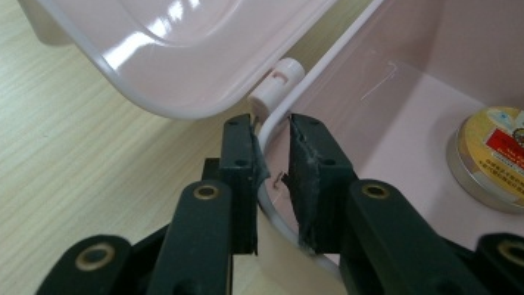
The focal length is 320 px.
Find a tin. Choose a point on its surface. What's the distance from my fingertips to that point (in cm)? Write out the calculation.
Where the fingertips would meet: at (273, 139), depth ≈ 11.4 cm
Tin: at (508, 158), depth ≈ 19.5 cm
Ahead = object depth - fingertip depth = 19.5 - 11.4 = 8.1 cm
Right of the fingertips ≈ 15.2 cm
Down from the fingertips ≈ 1.7 cm
Total distance = sqrt(ahead^2 + right^2 + down^2) = sqrt(8.1^2 + 15.2^2 + 1.7^2) = 17.3 cm
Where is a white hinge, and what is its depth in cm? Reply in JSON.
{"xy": [275, 81], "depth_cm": 9.7}
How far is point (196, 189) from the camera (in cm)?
6.9
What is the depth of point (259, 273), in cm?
19.0
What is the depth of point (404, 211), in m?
0.060
